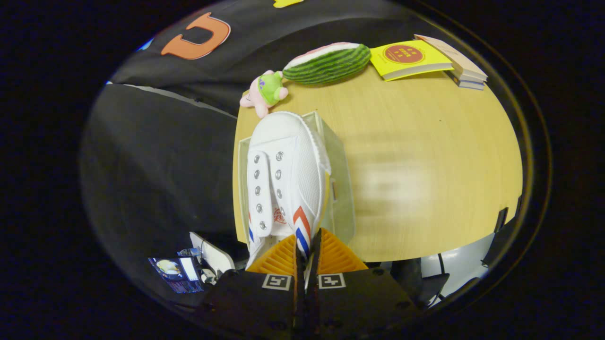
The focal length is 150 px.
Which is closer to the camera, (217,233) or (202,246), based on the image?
(202,246)

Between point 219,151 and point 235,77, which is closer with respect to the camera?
point 235,77

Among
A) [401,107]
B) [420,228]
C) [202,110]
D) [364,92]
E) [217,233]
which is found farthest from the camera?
[217,233]

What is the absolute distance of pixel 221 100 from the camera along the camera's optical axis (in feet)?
2.240

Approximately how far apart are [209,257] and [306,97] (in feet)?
3.130

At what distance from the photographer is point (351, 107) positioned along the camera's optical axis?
1.012 feet

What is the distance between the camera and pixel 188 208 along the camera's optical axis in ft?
2.129

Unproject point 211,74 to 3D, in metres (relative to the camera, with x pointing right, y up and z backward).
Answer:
(-0.455, 0.537, -0.455)

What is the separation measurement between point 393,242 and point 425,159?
185 millimetres

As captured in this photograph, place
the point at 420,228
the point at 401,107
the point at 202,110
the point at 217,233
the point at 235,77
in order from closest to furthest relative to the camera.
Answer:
the point at 420,228, the point at 401,107, the point at 235,77, the point at 202,110, the point at 217,233

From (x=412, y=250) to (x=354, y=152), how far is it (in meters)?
0.258

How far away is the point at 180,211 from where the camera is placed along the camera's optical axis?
60.4 cm

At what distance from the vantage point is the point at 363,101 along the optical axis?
0.296 metres

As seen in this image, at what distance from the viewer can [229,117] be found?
2.663ft

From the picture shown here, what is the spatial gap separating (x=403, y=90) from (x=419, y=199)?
27.7cm

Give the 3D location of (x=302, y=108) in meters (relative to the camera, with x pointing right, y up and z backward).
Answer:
(-0.012, 0.194, -0.370)

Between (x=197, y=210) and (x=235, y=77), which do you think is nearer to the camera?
(x=235, y=77)

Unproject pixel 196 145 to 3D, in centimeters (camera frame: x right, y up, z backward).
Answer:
(-61.7, 17.0, -67.2)

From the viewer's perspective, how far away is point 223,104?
0.721 m

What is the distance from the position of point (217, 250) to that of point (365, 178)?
0.738 metres

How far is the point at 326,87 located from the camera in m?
0.350

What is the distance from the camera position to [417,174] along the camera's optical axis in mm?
221

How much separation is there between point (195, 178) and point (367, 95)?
90.0cm
